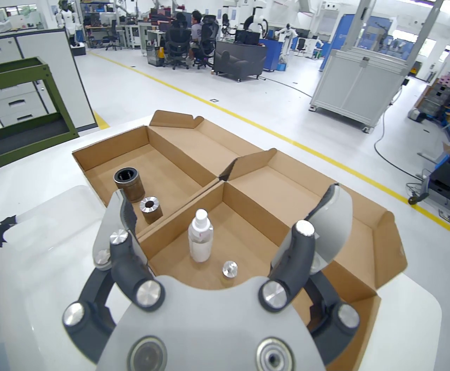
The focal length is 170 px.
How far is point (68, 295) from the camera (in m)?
0.256
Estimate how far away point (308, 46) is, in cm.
528.3
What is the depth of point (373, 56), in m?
1.703
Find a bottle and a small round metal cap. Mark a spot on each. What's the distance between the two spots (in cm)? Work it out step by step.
Bottle: pixel (200, 240), depth ≈ 25.1 cm
Small round metal cap: pixel (229, 269), depth ≈ 26.3 cm
Offset in the image plane ≈ 6.9 cm
Depth offset = 26.3 − 25.1 = 1.2 cm
Total distance = √(offset in the image plane² + depth offset²) = √(6.9² + 1.2²) = 7.0 cm
